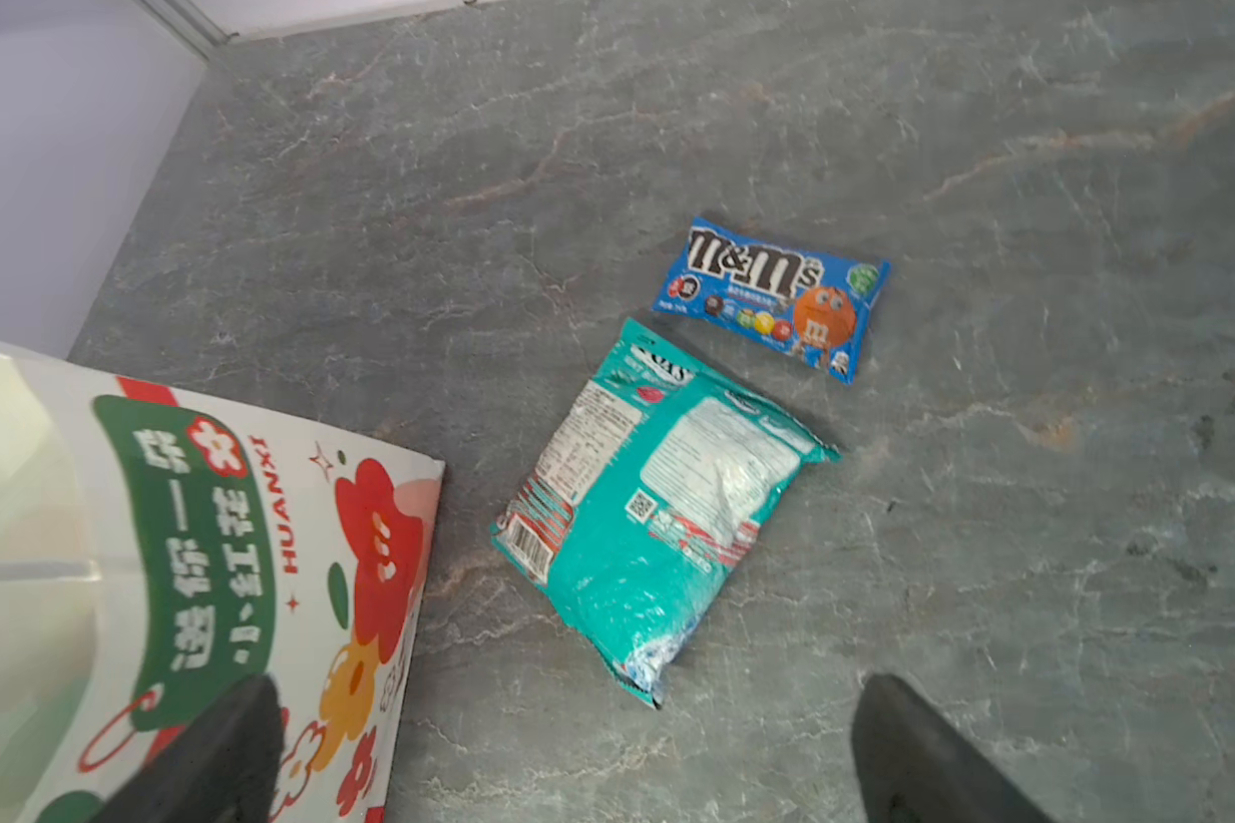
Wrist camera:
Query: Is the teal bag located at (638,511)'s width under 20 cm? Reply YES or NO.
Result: YES
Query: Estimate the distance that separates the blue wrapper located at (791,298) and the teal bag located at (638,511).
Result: about 13.4 cm
